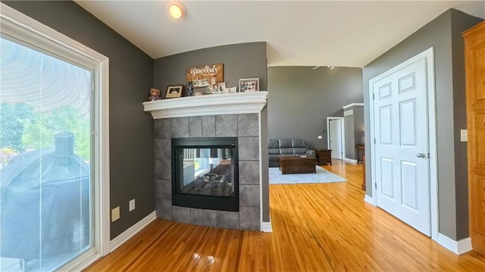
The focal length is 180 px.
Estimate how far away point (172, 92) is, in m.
2.363
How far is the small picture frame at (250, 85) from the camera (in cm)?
215.8
